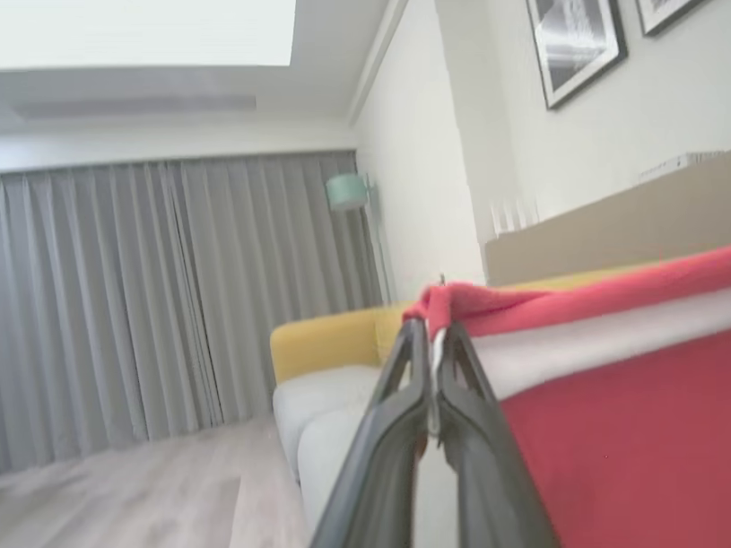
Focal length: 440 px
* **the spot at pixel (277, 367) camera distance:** 285.9 centimetres
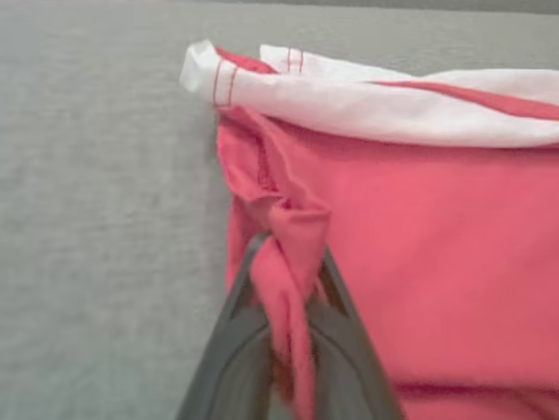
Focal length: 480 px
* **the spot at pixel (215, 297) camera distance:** 12.2 centimetres
